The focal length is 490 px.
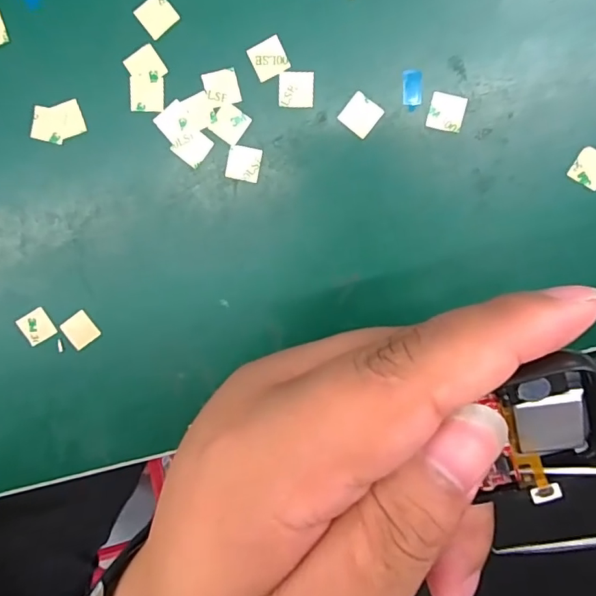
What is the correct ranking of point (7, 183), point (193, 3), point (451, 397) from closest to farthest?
point (451, 397) < point (193, 3) < point (7, 183)

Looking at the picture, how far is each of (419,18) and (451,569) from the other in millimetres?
203

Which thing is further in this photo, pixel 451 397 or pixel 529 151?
pixel 529 151

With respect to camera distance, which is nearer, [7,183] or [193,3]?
[193,3]

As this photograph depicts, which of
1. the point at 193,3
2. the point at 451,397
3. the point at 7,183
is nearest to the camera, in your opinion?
the point at 451,397

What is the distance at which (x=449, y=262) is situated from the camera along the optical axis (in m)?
0.226

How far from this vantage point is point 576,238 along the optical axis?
0.728ft

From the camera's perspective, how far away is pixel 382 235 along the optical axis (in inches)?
8.97

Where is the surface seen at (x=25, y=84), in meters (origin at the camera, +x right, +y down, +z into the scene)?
(-0.127, -0.100, 0.217)

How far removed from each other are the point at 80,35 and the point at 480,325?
0.701ft

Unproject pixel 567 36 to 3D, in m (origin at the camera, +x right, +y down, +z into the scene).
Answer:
(0.116, -0.113, 0.202)

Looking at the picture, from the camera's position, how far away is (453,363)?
0.335 feet

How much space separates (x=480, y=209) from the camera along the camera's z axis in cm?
22.1

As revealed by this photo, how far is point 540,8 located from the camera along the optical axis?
0.199 meters

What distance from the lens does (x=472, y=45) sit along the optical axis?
0.204 metres

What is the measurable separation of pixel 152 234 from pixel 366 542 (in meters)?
0.173

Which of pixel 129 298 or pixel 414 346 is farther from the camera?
pixel 129 298

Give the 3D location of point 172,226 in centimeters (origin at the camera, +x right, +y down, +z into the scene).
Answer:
(-6.0, -3.5, 23.2)

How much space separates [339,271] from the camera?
233mm

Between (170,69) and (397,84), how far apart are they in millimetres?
103

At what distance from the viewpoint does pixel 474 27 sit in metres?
0.202

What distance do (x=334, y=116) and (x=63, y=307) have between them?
16.2 centimetres

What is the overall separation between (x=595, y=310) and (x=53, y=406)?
0.251 m
